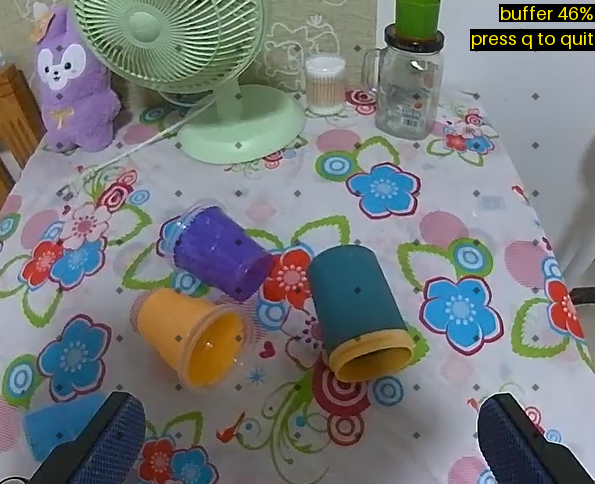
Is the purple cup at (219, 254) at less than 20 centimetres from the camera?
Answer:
nope
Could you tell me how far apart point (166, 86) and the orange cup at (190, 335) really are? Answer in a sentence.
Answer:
It's about 28.6 centimetres.
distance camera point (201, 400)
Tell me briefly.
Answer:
34.4 centimetres or so.
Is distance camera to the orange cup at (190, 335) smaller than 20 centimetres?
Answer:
nope
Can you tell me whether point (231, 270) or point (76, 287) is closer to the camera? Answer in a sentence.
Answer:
Point (231, 270) is in front.
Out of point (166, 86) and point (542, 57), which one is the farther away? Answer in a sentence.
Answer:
It's point (542, 57).
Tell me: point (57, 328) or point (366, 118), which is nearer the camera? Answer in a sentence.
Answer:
Point (57, 328) is closest.
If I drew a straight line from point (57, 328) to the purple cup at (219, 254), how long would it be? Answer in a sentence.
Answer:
That's roughly 20.0 centimetres.
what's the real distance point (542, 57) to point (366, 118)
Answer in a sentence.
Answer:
The distance is about 32.8 centimetres.
